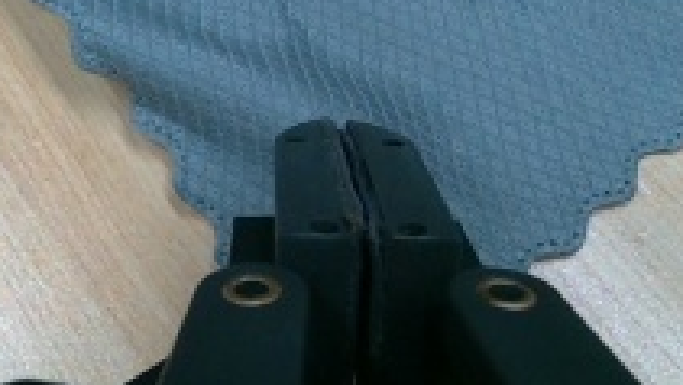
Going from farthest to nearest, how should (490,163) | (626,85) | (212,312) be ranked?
(626,85) → (490,163) → (212,312)

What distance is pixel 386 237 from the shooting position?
0.254 feet

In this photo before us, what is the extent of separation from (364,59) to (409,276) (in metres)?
0.05

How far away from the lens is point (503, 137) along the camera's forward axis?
0.12 meters

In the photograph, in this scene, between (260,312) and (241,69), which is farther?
(241,69)

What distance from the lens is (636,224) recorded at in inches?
4.72

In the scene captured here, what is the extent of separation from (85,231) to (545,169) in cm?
7.5

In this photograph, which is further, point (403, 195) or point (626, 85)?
point (626, 85)

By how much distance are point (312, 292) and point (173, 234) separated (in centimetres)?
4.2

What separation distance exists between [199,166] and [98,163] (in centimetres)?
2.1

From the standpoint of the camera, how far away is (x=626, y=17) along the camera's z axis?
0.13m

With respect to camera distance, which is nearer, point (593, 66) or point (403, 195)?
point (403, 195)

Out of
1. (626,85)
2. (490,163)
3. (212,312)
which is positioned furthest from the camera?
(626,85)

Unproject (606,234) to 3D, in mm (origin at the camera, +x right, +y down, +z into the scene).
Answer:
(43, 7, 119)

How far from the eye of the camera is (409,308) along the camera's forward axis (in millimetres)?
79

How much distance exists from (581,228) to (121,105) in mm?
79

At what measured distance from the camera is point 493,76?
0.416ft

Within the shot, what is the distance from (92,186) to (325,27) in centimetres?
4.7

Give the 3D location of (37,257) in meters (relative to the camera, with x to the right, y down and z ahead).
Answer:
(-0.049, 0.010, 0.109)

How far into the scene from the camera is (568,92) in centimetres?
12.7

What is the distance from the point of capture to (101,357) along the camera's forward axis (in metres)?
0.10

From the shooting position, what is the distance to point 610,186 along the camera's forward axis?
12.1 centimetres

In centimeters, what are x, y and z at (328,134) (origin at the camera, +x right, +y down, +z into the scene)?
(-0.2, -0.8, 10.0)
